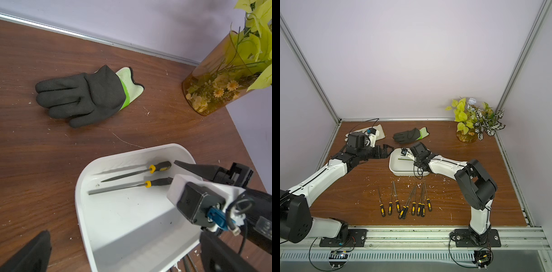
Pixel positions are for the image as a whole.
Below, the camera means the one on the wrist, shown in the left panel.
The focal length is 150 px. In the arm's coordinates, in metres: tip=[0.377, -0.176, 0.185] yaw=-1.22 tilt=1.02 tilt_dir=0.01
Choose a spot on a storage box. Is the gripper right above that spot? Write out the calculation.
Storage box: pixel (79, 207)
Going straight down, the gripper lands at: (82, 232)
Offset right in the picture ~ -0.006 m
Offset up in the picture ~ 0.025 m
Picture right, in the arm's axes = (cos(yaw), sin(yaw)) = (cos(-1.22), sin(-1.22)) = (0.344, -0.939)
Picture up, in the arm's axes = (-sin(yaw), cos(yaw)) = (0.939, 0.344)
Move = offset right * picture right + offset up * picture up = -0.006 * (0.344, -0.939) + 0.025 * (0.939, 0.344) = (0.021, 0.014) m
Goal = tip + move = (0.377, -0.176) + (0.021, 0.014) = (0.398, -0.162) m
Distance to move = sqrt(0.021**2 + 0.014**2) = 0.025 m
Lined up (within 0.02 m)? 0.025 >= 0.02, so no
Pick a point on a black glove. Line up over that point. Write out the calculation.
Black glove: pixel (84, 97)
Going straight down, the gripper lands at: (82, 232)
Offset right in the picture ~ -0.011 m
Offset up in the picture ~ 0.216 m
Picture right, in the arm's axes = (cos(yaw), sin(yaw)) = (cos(-1.22), sin(-1.22)) = (0.344, -0.939)
Picture up, in the arm's axes = (-sin(yaw), cos(yaw)) = (0.939, 0.344)
Move = offset right * picture right + offset up * picture up = -0.011 * (0.344, -0.939) + 0.216 * (0.939, 0.344) = (0.199, 0.085) m
Goal = tip + move = (0.377, -0.176) + (0.199, 0.085) = (0.576, -0.091) m
Distance to move = sqrt(0.199**2 + 0.085**2) = 0.216 m
Lined up already (within 0.02 m)? 0.216 >= 0.02, so no
